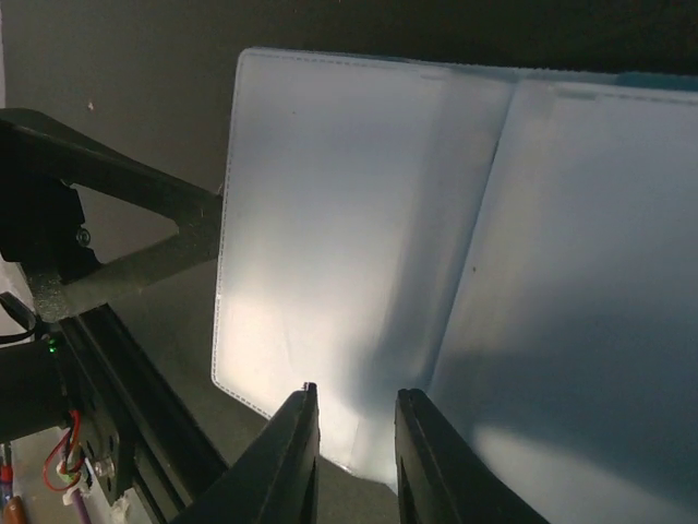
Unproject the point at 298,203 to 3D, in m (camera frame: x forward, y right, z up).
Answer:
(0.109, -0.012, 0.015)

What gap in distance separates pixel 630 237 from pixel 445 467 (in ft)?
0.16

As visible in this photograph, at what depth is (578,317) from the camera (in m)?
0.08

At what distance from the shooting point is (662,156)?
64 mm

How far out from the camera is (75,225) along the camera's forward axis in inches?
5.36

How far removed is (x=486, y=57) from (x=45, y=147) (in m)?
0.12

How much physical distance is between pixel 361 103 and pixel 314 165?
0.02 metres

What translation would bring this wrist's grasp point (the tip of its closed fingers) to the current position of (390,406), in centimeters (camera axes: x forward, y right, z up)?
(0.6, 0.8, -0.1)

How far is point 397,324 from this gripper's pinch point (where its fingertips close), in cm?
2.2

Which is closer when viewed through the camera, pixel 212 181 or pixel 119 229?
pixel 212 181

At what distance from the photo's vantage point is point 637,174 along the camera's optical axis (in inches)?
2.63

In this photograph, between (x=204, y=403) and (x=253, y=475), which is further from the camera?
(x=204, y=403)

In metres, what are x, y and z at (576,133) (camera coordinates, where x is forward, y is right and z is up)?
(0.071, 0.039, 0.022)

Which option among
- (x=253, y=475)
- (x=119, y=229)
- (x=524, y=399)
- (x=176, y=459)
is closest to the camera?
(x=253, y=475)

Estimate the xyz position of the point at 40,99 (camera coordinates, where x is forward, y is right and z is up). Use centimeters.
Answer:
(32.0, -23.0, 12.4)

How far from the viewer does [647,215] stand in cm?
6.7

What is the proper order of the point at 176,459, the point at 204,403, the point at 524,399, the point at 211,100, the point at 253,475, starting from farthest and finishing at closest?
the point at 176,459, the point at 204,403, the point at 211,100, the point at 524,399, the point at 253,475

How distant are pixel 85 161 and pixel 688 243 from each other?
135mm

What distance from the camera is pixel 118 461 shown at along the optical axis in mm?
248

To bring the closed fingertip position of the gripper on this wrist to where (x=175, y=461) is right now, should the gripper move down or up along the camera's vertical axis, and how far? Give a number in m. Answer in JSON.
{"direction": "down", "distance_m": 0.066}

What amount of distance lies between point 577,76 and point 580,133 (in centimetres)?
1.2

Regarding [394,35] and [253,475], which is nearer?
[253,475]

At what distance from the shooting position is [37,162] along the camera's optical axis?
0.12 meters

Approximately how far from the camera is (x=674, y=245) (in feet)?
0.22

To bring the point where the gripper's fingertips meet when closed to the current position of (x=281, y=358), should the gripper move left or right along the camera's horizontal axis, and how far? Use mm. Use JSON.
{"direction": "left", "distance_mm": 21}

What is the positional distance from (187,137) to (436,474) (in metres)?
0.16

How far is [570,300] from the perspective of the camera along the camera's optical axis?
0.08m
